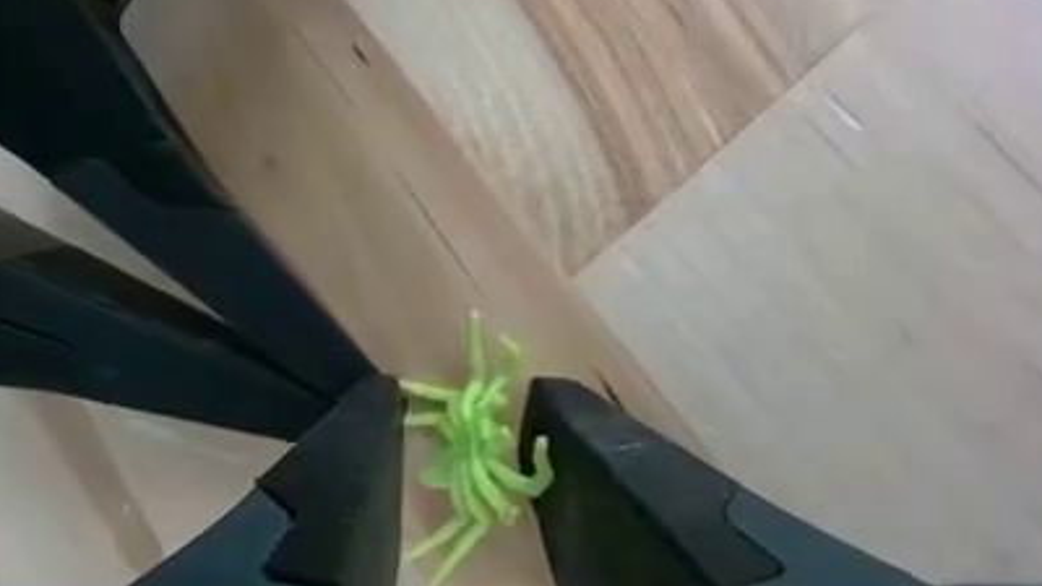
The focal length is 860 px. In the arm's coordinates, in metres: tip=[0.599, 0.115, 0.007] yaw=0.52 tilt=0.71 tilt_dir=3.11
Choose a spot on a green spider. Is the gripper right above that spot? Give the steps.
Green spider: at (472, 467)
Spot straight below the gripper: (489, 431)
Offset right in the image ≈ -0.001 m
Offset up in the image ≈ -0.004 m
Image right, in the arm's axes = (cos(yaw), sin(yaw)) = (cos(0.52), sin(0.52)) = (0.868, 0.497)
Image up, in the arm's axes = (-sin(yaw), cos(yaw)) = (-0.497, 0.868)
Move = offset right × image right + offset up × image up = -0.001 × (0.868, 0.497) + (-0.004) × (-0.497, 0.868) = (0.001, -0.004) m
New position = tip + move = (0.599, 0.115) + (0.001, -0.004) = (0.600, 0.111) m
Distance to move = √(0.001² + (-0.004)²) = 0.004 m
Lined up (within 0.02 m)? 0.004 < 0.02, so yes
